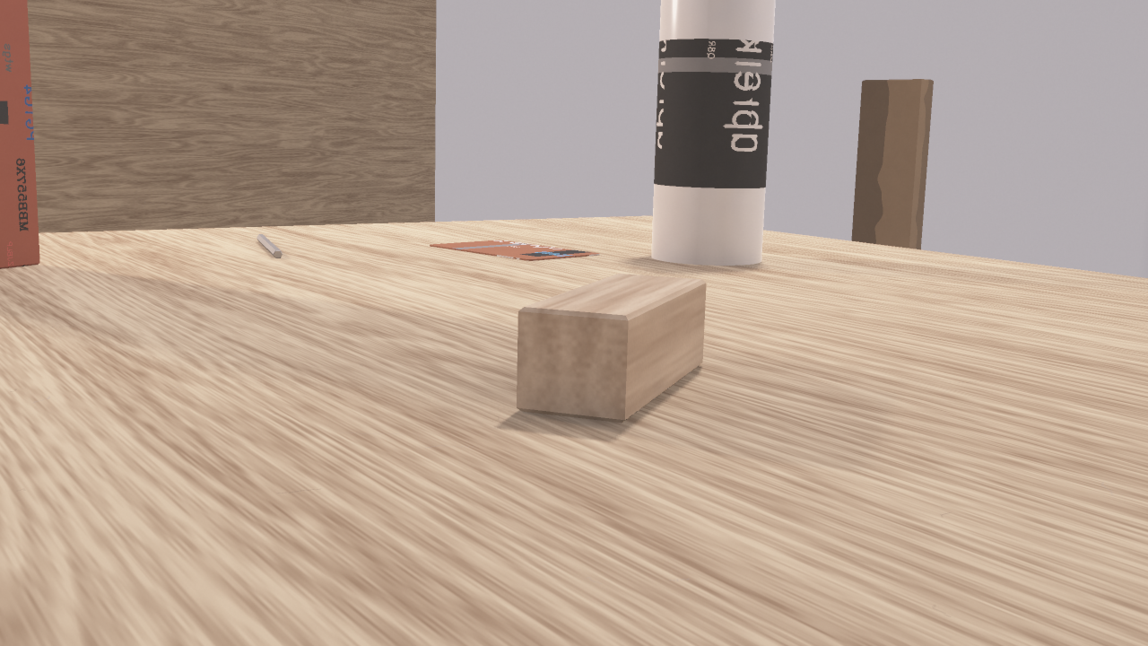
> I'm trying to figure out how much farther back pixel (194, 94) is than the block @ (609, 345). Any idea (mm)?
4012
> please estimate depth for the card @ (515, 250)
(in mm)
651
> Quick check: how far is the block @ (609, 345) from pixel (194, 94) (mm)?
4329
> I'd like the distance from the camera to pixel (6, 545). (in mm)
194
